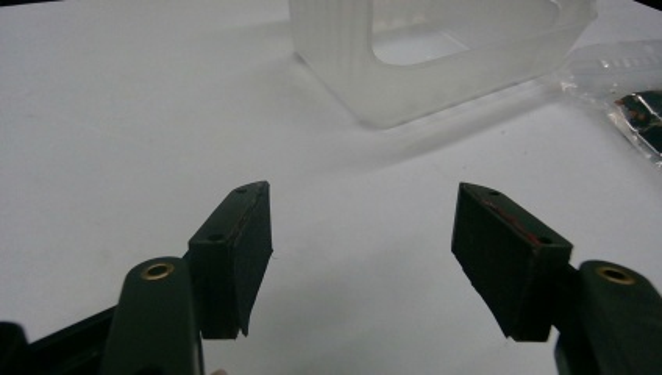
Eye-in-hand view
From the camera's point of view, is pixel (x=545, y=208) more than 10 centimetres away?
Yes
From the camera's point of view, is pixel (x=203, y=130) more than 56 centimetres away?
No
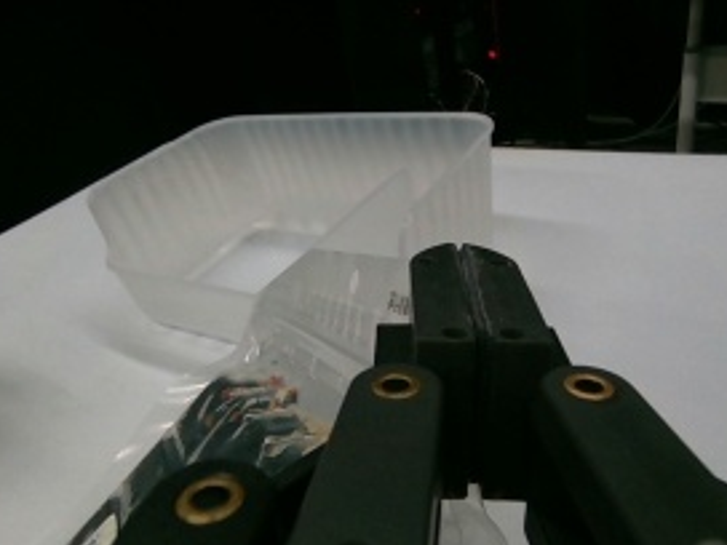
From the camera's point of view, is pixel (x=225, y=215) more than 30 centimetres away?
Yes
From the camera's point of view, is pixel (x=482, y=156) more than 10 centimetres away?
Yes
